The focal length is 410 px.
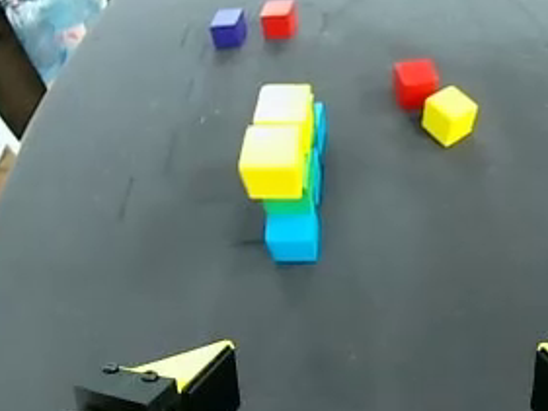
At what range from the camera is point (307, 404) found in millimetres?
230

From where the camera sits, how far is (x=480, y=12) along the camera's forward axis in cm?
40.1

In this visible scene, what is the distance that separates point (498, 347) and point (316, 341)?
11.6 cm

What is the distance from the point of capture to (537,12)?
1.289 ft

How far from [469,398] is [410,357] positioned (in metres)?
0.046

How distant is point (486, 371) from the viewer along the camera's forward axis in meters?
0.215

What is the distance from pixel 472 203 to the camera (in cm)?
27.8

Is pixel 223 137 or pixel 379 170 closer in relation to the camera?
pixel 379 170

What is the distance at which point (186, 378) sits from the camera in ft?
0.300

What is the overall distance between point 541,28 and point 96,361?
21.92 inches

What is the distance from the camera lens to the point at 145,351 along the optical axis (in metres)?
0.268

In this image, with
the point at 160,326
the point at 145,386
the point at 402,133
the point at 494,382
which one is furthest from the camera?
the point at 402,133

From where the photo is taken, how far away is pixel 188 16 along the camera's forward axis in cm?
48.1

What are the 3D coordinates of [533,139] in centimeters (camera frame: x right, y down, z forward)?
(21.8, -5.8, 29.7)

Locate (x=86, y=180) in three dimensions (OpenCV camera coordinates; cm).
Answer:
(-18.0, -2.3, 36.2)

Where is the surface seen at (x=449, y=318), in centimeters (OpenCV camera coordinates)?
(10.9, 7.4, 23.9)

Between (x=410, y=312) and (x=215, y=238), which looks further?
(x=215, y=238)

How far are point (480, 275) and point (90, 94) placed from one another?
1.432 feet

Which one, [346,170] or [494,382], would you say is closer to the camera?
[494,382]

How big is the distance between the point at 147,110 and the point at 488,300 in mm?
350

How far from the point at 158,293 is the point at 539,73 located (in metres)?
0.404

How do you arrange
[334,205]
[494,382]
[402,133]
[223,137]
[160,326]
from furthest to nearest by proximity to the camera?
[223,137] > [402,133] > [334,205] > [160,326] > [494,382]

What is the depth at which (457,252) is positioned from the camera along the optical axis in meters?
0.261
